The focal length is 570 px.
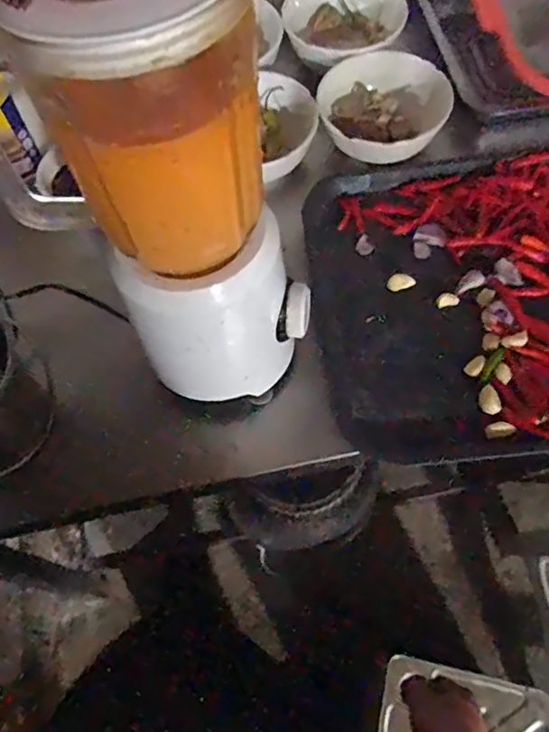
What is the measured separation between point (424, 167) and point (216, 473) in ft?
1.365

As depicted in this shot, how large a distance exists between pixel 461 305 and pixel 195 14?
1.340 ft

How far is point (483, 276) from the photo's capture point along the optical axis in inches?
23.21

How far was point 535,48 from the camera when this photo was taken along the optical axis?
0.727m

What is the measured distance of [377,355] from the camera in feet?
1.864

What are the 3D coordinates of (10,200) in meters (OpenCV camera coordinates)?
(-0.173, -0.108, 0.373)

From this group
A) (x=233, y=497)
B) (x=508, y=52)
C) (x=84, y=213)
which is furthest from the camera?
(x=508, y=52)

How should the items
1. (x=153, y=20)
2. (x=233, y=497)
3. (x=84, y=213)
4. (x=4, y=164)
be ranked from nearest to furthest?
(x=153, y=20)
(x=4, y=164)
(x=84, y=213)
(x=233, y=497)

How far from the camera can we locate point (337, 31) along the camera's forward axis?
780 millimetres

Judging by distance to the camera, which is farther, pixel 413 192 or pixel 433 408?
pixel 413 192

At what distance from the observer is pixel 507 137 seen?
2.240 feet

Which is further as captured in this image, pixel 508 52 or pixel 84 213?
pixel 508 52

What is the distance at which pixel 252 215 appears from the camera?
1.289 ft

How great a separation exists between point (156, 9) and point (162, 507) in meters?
0.412

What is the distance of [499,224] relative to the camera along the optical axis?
611mm

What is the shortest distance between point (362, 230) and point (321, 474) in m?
0.272

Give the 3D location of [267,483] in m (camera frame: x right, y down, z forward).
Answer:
(-0.006, 0.112, 0.545)

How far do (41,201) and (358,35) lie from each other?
595 mm

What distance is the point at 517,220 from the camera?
0.612m

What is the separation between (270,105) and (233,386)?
15.19 inches

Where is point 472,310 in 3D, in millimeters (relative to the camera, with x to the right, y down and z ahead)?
(200, -56, 576)

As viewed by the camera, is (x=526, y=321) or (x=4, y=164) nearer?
(x=4, y=164)

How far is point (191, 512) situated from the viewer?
53.7 centimetres
